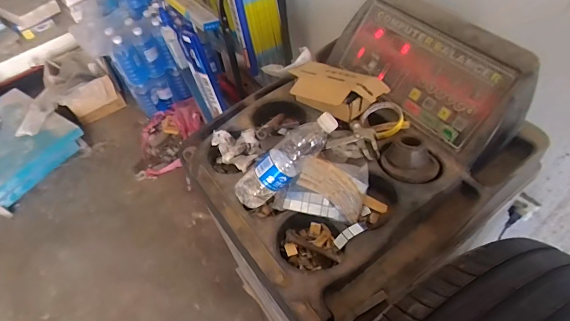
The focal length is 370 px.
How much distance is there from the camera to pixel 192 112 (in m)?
1.84

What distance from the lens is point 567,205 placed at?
907 millimetres

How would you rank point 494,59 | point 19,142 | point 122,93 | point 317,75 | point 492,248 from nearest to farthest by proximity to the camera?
point 492,248, point 494,59, point 317,75, point 19,142, point 122,93

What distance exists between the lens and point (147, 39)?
66.33 inches

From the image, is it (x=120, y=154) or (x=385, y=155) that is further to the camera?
(x=120, y=154)

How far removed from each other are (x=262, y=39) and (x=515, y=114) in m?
0.82

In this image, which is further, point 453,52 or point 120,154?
point 120,154

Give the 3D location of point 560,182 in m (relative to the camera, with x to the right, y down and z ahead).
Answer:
(0.674, 0.054, 0.898)

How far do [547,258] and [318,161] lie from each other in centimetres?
37.6

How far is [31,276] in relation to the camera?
1507 mm

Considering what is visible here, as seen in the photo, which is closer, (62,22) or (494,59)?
(494,59)

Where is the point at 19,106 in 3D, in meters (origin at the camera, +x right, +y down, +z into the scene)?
(-1.304, -0.263, 1.802)

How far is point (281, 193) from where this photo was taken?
2.210ft

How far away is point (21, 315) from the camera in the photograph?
4.617 feet

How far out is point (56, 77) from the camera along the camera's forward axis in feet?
6.18

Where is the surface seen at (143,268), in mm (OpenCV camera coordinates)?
(-575, 435, 1485)

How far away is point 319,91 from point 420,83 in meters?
0.19

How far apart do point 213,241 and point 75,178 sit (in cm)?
79.9

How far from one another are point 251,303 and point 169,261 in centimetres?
38.1

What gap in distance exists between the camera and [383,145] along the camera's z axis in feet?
2.18

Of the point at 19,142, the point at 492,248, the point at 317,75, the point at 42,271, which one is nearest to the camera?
the point at 492,248

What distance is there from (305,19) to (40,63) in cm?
160.9

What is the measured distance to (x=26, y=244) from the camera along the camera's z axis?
62.56 inches
